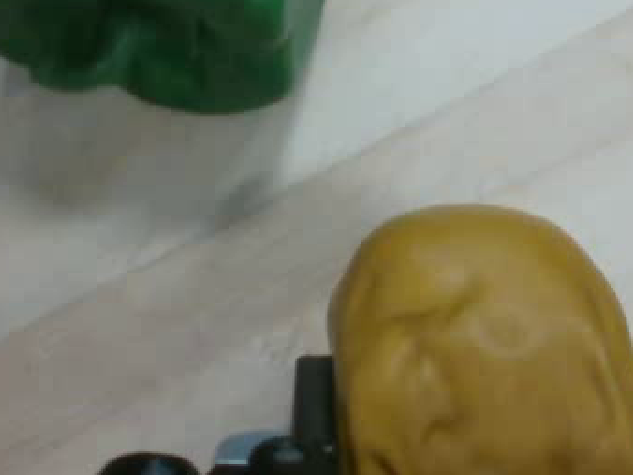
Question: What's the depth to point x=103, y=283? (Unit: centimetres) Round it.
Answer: 23

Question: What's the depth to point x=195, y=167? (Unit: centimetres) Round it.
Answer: 23

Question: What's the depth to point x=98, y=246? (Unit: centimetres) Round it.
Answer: 23

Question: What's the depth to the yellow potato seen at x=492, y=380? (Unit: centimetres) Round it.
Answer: 15

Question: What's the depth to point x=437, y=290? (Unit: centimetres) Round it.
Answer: 15

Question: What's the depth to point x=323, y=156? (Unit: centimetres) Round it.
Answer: 23

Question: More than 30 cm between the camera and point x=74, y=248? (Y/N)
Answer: N

